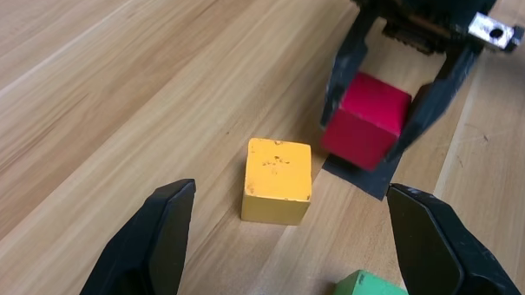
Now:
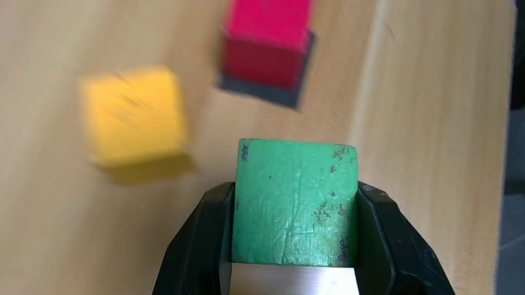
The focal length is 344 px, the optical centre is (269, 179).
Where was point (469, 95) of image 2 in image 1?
[520, 226]
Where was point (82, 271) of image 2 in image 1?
[197, 275]
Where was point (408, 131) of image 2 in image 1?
hidden
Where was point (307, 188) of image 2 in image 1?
hidden
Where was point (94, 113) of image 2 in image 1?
[254, 161]
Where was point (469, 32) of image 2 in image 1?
[523, 178]
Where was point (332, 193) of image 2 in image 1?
hidden
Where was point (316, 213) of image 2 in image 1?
hidden
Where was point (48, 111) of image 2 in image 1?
[201, 152]
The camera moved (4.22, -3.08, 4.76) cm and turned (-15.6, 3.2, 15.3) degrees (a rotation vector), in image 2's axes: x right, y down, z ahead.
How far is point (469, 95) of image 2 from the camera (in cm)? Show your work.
In image 1: (520, 226)
Lens distortion: small
Without the rotation = (520, 226) rotated by (15.6, -3.2, -15.3) degrees = (489, 68)
Disparity in y = 68 - 95 = -27 px
Pixels from centre = 68 - 179 = -111 px
Depth = (focal length * move down - pixels from centre * move ahead) / disparity = (344 * (-3.08) - (-111) * 4.76) / (-27) = (-1059.52 - (-528.36)) / (-27) = -531.16 / (-27) = 19.7 cm
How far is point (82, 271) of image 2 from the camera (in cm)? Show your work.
In image 1: (197, 275)
Lens distortion: small
Without the rotation = (197, 275) rotated by (15.6, -3.2, -15.3) degrees = (195, 198)
Disparity in x = 195 - 82 = 113 px
Pixels from centre = 195 - 269 = -74 px
Depth = (focal length * move right - pixels from centre * move ahead) / disparity = (344 * 4.22 - (-74) * 4.76) / 113 = (1451.68 - (-352.24)) / 113 = 1803.92 / 113 = 16.0 cm
